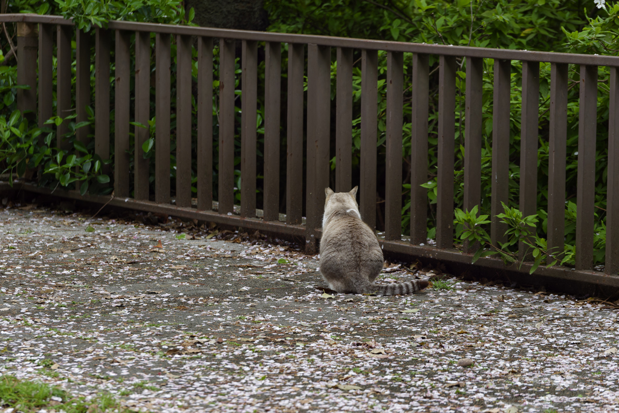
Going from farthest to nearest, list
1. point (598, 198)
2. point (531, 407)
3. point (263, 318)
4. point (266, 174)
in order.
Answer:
point (266, 174), point (598, 198), point (263, 318), point (531, 407)

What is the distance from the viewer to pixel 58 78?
46.6 feet

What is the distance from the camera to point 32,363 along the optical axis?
675 cm

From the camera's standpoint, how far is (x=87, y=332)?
770 cm

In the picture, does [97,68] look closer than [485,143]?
No

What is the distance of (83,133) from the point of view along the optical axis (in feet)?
46.4

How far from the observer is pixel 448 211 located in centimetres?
1030

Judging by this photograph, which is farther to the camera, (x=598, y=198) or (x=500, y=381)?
(x=598, y=198)

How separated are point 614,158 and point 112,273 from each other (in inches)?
134

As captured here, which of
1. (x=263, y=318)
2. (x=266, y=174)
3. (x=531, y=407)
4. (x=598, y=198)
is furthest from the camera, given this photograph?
(x=266, y=174)

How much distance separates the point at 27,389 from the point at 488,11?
7.06 m

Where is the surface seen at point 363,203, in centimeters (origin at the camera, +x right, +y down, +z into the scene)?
(38, -2, 1115)

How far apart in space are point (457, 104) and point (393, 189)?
238 centimetres

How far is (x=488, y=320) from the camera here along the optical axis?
8.52 m

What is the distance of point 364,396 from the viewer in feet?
20.7

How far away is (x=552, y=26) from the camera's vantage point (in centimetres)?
1307

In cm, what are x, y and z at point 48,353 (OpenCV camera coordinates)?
(-116, 65, 701)

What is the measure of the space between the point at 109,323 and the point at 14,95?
6.96 meters

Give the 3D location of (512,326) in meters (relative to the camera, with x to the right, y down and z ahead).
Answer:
(1.07, 0.63, 8.28)

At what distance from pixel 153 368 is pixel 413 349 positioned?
54.2 inches

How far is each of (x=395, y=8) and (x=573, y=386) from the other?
906cm

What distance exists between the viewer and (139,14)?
1401cm

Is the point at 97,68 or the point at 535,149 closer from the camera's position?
the point at 535,149
